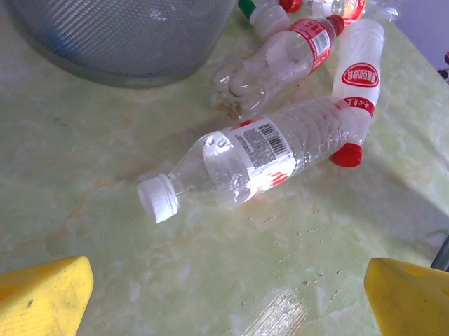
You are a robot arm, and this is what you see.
Horizontal direction for moving the red-white barcode label at pixel (264, 150) to the red-white bottle at pixel (358, 77)? (left/right)
Right
Is the red-white barcode label at pixel (264, 150) a place that the red-white bottle at pixel (358, 77) reaches by moving closer to the camera or farther from the camera?
Closer
The spot occupied by the red-and-white label at pixel (309, 28) is where the red-white bottle at pixel (358, 77) needs to end up; what move in the camera's left/right, up/down and forward/back directions gets it there? (Unit: centimeters)
Left: 6.3 cm, up: 4.9 cm and back: 1.8 cm
The red-and-white label at pixel (309, 28) won't move. To reach it, does the red-white barcode label at pixel (264, 150) go up or down in the image?
Up
